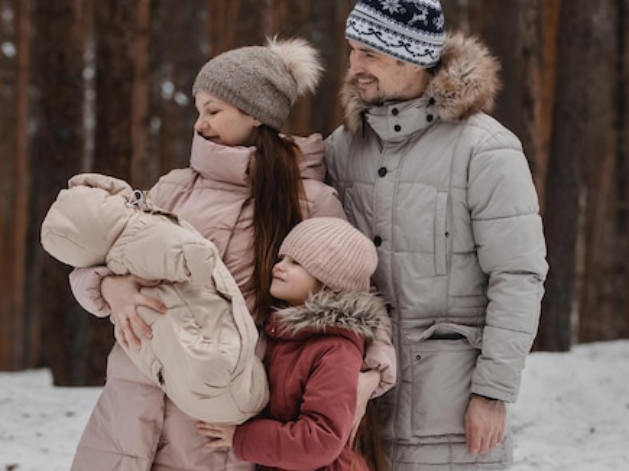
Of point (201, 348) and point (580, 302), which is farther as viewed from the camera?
point (580, 302)

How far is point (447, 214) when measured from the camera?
19.7 feet

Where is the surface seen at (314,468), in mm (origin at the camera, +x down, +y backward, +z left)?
(623, -5408, 0)

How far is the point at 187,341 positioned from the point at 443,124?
136 cm

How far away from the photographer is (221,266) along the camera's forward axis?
5409mm

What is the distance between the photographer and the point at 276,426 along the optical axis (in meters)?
5.35

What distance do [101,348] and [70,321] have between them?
0.46 metres

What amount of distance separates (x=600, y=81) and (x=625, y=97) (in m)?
8.47

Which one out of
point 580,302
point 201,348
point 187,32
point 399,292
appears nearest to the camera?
point 201,348

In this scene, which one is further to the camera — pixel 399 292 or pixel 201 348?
pixel 399 292

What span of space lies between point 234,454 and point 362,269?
2.15ft

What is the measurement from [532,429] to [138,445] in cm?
912

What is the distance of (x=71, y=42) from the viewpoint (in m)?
16.1

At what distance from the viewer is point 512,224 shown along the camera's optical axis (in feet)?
19.1

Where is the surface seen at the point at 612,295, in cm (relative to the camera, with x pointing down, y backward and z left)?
(107, -3624, -532)

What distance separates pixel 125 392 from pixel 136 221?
0.66 metres

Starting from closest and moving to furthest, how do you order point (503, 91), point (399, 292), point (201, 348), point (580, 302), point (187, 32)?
point (201, 348) → point (399, 292) → point (503, 91) → point (580, 302) → point (187, 32)

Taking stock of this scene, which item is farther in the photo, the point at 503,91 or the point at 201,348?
the point at 503,91

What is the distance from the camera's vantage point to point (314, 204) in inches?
239

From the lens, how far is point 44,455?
12.8 meters

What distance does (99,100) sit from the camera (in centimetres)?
1548

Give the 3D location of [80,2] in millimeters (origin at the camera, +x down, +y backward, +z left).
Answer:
(-1892, -16387, 1898)

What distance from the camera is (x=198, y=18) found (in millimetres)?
36318
